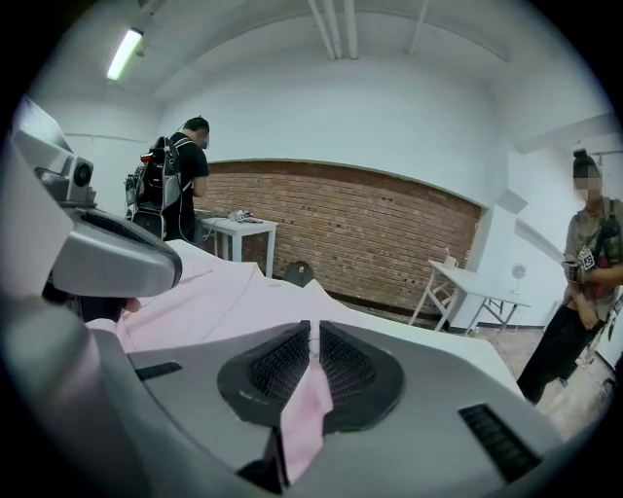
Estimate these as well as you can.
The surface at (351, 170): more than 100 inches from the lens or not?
no
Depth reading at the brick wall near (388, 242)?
53.8 inches
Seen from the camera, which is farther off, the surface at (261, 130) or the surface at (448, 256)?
the surface at (261, 130)
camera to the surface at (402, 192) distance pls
48.3 inches
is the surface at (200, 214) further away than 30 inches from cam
yes
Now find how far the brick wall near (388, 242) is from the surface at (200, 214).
73.6 inches
